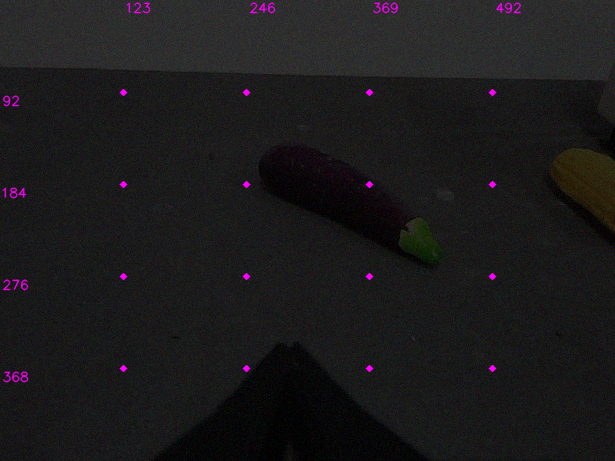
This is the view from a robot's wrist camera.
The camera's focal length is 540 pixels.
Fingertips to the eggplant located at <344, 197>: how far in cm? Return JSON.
{"value_cm": 27.9}
